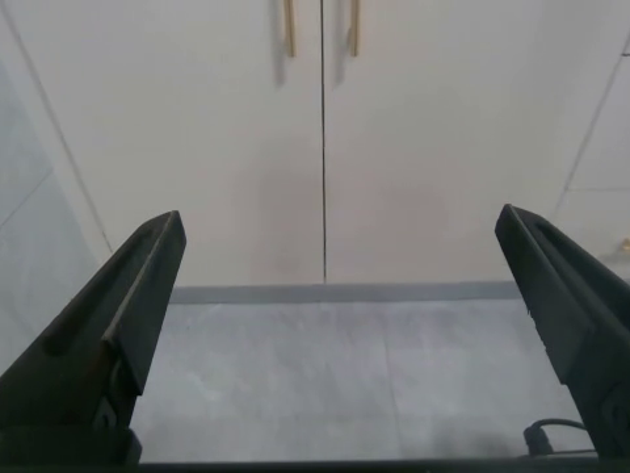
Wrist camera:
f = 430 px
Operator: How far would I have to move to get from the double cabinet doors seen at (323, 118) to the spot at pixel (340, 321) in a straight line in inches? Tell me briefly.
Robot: Straight line: 19.0 in.
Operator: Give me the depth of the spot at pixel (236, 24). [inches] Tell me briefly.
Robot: Close to 22.4 in.
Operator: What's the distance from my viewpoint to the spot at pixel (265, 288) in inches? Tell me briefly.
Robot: Its depth is about 38.0 in.
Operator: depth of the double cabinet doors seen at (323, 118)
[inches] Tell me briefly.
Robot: Maybe 26.0 in.
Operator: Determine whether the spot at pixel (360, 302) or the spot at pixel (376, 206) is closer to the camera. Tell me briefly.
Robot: the spot at pixel (376, 206)
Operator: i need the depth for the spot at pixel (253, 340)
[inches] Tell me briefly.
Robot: About 36.7 in.
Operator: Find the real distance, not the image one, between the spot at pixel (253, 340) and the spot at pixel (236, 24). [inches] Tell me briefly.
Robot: They're about 24.7 in apart.
